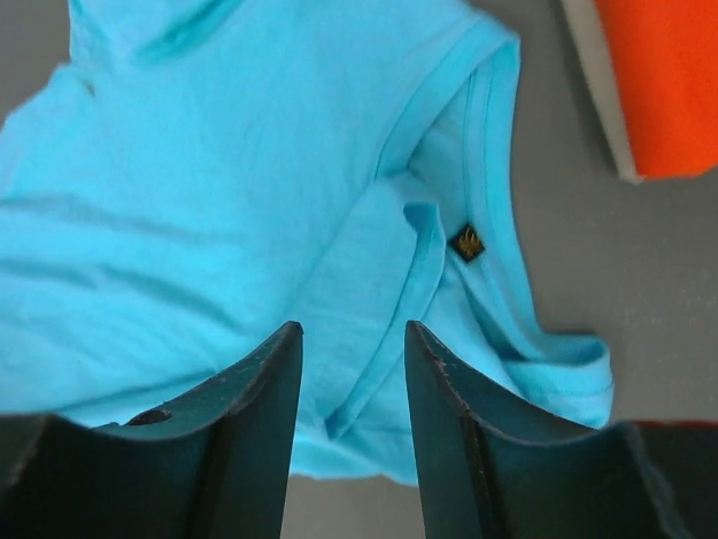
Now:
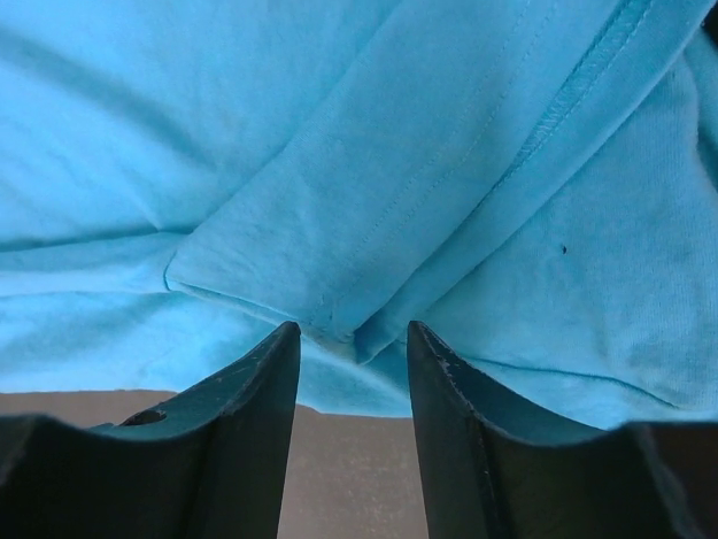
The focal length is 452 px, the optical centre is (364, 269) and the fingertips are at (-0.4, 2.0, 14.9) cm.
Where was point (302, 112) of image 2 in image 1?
[289, 301]
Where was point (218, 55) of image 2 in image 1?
[248, 277]
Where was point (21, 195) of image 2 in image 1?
[136, 360]
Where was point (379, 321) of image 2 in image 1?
[341, 412]
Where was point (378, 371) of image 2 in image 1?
[345, 445]
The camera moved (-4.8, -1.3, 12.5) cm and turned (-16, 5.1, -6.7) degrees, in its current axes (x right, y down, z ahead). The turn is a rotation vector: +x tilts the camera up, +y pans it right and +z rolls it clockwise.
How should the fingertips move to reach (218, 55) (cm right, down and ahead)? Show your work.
Match in image 1: (248, 277)
Lens distortion: small
With the camera's turn undone = (248, 277) rotated by (16, -5.1, 6.7) degrees = (206, 129)
Parallax in y = 129 - 55 = 74 px
Pixels from centre = 129 - 269 = -140 px
Depth = (focal length · move down - pixels from centre · move ahead) / parallax = (452 · (-1.3) - (-140) · 12.5) / 74 = (-587.6 - (-1750)) / 74 = 1162.4 / 74 = 15.7 cm
Right of the camera = (x - centre x) · depth / focal length = (218 - 364) · 15.7 / 452 = -5.1 cm
Down from the camera = (y - centre y) · depth / focal length = (55 - 269) · 15.7 / 452 = -7.4 cm
From the fingertips = (right, down, depth) - fingertips = (-5.1, -7.4, 15.7) - (-0.4, 2.0, 14.9) = (-4.7, -9.4, 0.8) cm
Would closing now pinch that exact spot? no
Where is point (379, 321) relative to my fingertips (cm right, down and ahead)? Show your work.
Match in image 1: (341, 412)
Lens distortion: small
With the camera's turn undone = (341, 412) rotated by (16, -5.1, 6.7) degrees = (293, 276)
Parallax in x = 293 - 379 = -86 px
Pixels from centre = 293 - 364 = -71 px
Depth = (focal length · move right - pixels from centre · move ahead) / parallax = (452 · (-4.8) - (-71) · 12.5) / (-86) = (-2169.6 - (-887.5)) / (-86) = -1282.1 / (-86) = 14.9 cm
Right of the camera = (x - centre x) · depth / focal length = (379 - 364) · 14.9 / 452 = 0.5 cm
Down from the camera = (y - centre y) · depth / focal length = (321 - 269) · 14.9 / 452 = 1.7 cm
From the fingertips = (right, down, depth) - fingertips = (0.5, 1.7, 14.9) - (-0.4, 2.0, 14.9) = (0.9, -0.3, 0.0) cm
Would closing now pinch that exact spot? yes
